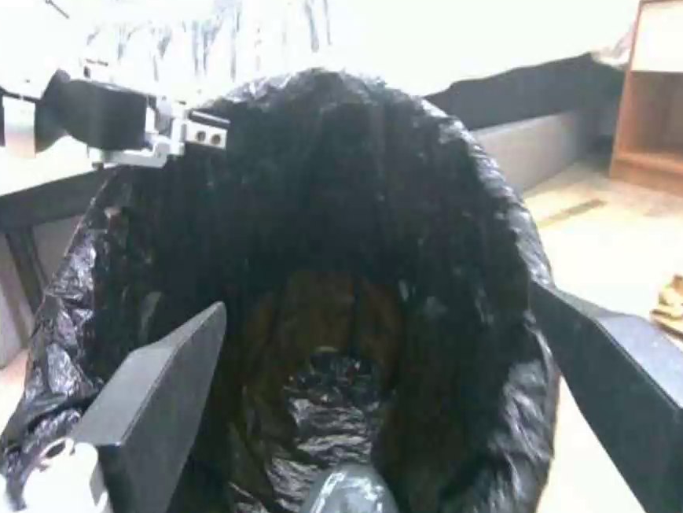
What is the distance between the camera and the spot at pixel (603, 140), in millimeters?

Approximately 1596mm.

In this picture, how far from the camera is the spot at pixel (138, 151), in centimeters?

Approximately 23.3cm.

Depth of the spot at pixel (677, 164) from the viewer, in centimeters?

Approximately 117.8cm.

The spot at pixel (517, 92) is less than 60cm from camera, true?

No.

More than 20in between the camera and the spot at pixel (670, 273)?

Yes.

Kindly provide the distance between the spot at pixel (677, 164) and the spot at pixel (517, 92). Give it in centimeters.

Approximately 54.4cm.

